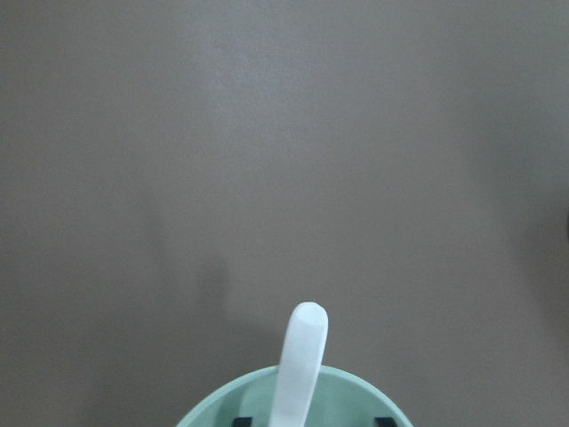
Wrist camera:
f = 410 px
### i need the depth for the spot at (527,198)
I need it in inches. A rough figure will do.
12 inches

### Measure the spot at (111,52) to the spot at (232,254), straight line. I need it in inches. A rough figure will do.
6 inches

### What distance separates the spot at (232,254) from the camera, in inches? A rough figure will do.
10 inches

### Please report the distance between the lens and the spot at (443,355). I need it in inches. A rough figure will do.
10 inches

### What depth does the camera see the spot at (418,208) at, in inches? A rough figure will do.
11 inches

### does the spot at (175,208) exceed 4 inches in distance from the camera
yep

